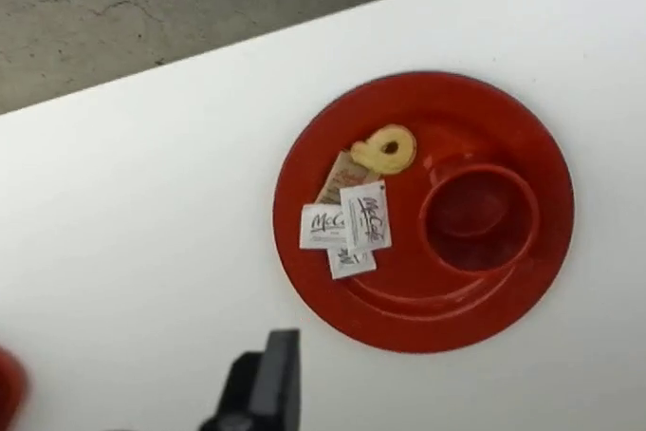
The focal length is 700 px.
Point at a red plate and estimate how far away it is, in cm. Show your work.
Location: (413, 328)
Endpoints: (272, 212), (573, 212)
Span in pixels = 573 - 272 = 301 px
Physical span: about 26.3 cm
Distance from the camera = focal length * physical span / span in pixels = 700 * 26.3 / 301 = 61.2 cm
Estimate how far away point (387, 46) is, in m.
0.57
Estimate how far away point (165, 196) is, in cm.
63.4
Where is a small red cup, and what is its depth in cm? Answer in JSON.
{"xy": [478, 219], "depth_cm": 61.1}
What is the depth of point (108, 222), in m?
0.65
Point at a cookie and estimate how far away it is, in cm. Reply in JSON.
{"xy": [387, 150], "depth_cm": 59.4}
